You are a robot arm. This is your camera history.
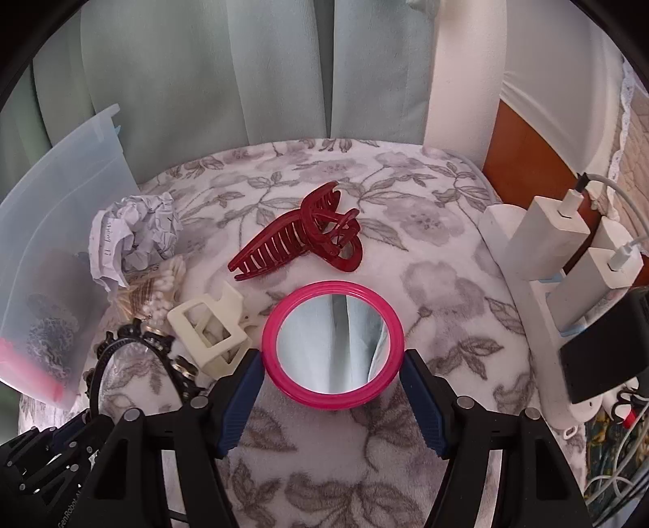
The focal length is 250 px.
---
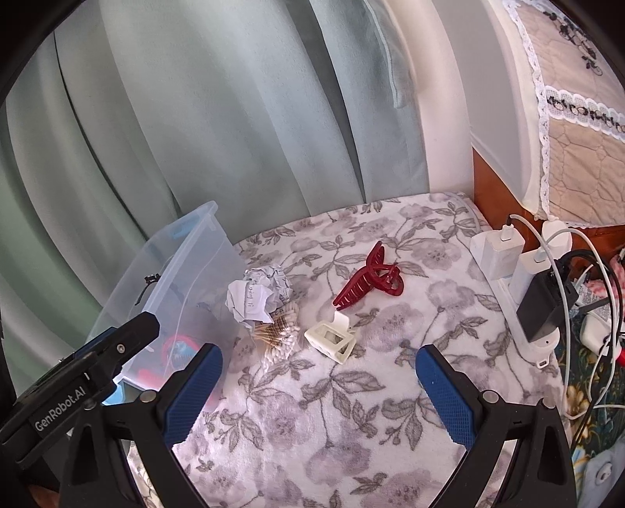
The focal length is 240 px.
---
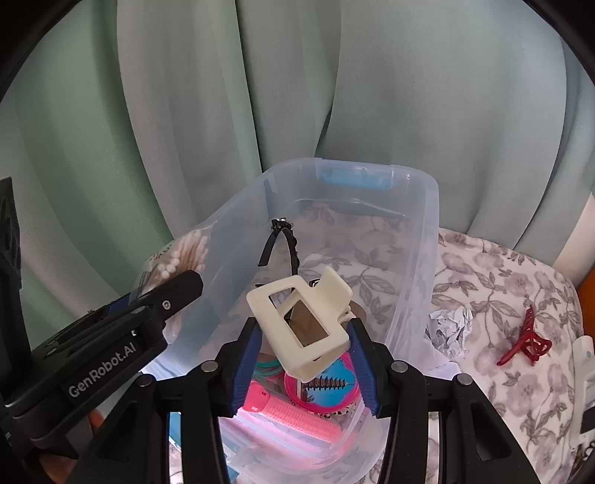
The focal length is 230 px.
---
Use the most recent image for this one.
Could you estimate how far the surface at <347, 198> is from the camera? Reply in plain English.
The surface at <347, 198> has a depth from the camera of 296 millimeters.

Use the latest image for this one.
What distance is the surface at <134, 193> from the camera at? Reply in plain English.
Seen from the camera, the surface at <134, 193> lies at a depth of 250 millimeters.

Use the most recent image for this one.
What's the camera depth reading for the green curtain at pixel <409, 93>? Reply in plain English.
The estimated depth of the green curtain at pixel <409, 93> from the camera is 209 millimeters.

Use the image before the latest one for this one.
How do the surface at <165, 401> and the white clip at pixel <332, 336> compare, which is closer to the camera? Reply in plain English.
Depth-wise, of the surface at <165, 401> and the white clip at pixel <332, 336>, the nearer is the surface at <165, 401>.

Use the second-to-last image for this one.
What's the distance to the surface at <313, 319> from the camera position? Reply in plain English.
The distance between the lens and the surface at <313, 319> is 322 millimeters.

